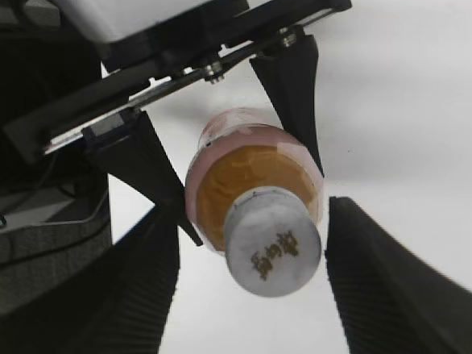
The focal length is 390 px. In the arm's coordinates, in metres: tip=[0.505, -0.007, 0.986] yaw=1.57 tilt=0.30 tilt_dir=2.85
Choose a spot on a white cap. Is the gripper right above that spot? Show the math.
White cap: pixel (273, 249)
Where the gripper would land: (255, 228)
Offset right in the image ≈ 0.004 m
Offset up in the image ≈ -0.003 m
Image right, in the arm's axes = (cos(yaw), sin(yaw)) = (cos(1.57), sin(1.57)) = (0.001, 1.000)
Image up, in the arm's axes = (-sin(yaw), cos(yaw)) = (-1.000, 0.001)
Move = offset right × image right + offset up × image up = 0.004 × (0.001, 1.000) + (-0.003) × (-1.000, 0.001) = (0.003, 0.004) m
Target = tip + move = (0.505, -0.007) + (0.003, 0.004) = (0.508, -0.003) m
Length of the move = √(0.003² + 0.004²) = 0.005 m
Lined up (within 0.02 m)? 0.005 < 0.02, so yes
